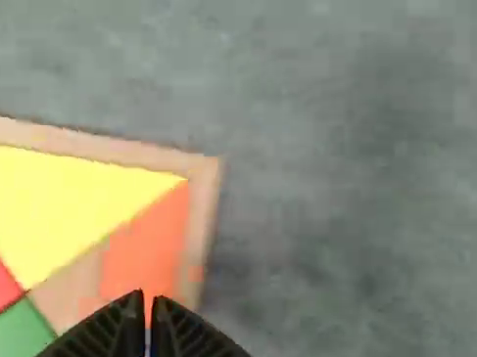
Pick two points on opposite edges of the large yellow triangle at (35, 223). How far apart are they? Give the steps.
True span ≈ 4.8 cm
Endpoints: (25, 289), (47, 154)
Apparent span = sqrt((47 - 25)^2 + (289 - 154)^2) = 137 px
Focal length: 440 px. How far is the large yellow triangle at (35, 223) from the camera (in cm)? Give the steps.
Distance = focal length * true span / apparent span = 440 * 4.8 / 137 = 15.4 cm
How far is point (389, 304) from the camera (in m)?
0.175
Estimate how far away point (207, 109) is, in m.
0.172
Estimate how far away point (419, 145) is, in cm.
17.9
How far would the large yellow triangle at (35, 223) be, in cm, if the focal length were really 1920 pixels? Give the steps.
Distance = focal length * true span / apparent span = 1920 * 4.8 / 137 = 67.3 cm
